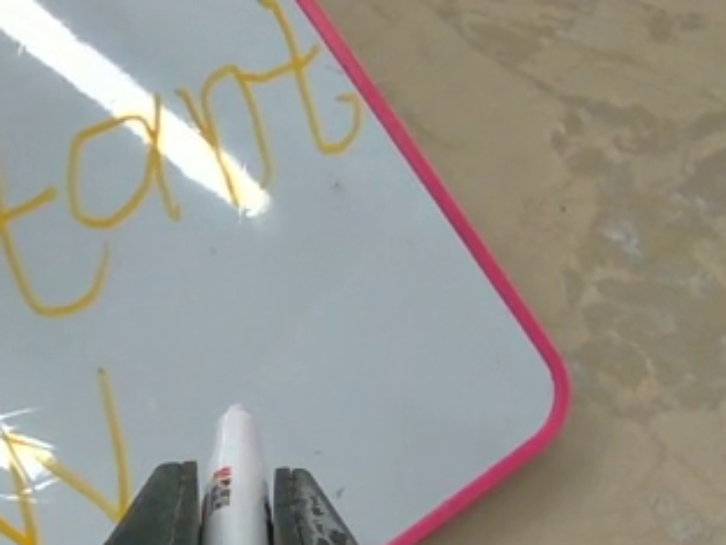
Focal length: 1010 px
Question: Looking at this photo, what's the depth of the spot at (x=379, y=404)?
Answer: Estimated at 37.5 cm.

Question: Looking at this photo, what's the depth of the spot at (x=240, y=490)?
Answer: Estimated at 13.0 cm.

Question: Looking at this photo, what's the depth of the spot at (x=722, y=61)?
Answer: Estimated at 51.5 cm.

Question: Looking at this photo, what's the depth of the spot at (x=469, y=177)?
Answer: Estimated at 49.7 cm.

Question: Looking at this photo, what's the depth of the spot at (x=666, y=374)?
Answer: Estimated at 42.7 cm.

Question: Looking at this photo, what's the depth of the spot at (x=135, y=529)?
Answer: Estimated at 10.9 cm.

